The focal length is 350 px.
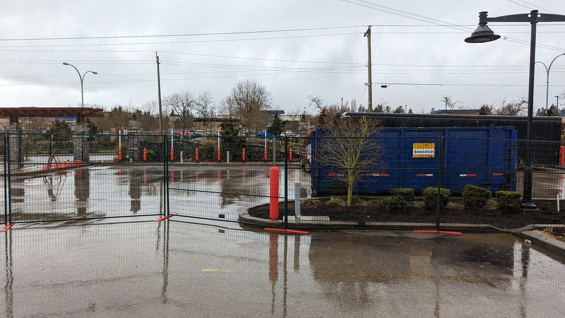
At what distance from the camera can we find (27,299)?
14.5 ft

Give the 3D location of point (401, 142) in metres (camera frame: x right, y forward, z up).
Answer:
(4.01, 11.92, 0.54)

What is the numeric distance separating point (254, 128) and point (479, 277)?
1350 inches

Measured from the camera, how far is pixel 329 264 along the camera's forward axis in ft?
18.9

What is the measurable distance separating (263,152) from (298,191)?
24.7 feet

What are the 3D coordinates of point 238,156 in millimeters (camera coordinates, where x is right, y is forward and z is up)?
(-1599, 12961, 104)

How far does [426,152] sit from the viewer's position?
11898mm

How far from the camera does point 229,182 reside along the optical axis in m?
15.6

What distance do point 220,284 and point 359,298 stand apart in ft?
6.24

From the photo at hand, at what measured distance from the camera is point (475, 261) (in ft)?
19.6

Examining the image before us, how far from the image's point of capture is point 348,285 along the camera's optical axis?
495 cm

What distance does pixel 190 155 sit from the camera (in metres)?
12.2

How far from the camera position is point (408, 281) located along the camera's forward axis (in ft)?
16.8

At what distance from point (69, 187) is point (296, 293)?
1352 cm

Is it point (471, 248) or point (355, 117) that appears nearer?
point (471, 248)

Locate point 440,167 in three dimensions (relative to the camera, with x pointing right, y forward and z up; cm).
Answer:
(335, 749, -19)

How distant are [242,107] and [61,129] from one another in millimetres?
20703

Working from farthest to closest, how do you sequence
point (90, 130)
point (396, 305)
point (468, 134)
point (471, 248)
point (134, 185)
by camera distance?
point (90, 130) > point (134, 185) > point (468, 134) > point (471, 248) > point (396, 305)

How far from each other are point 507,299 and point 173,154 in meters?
14.8

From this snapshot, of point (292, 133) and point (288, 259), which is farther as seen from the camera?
point (292, 133)

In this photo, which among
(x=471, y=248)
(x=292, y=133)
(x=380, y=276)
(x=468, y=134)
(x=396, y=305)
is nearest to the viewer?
(x=396, y=305)

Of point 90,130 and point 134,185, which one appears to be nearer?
point 134,185

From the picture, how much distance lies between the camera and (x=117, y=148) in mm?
14422
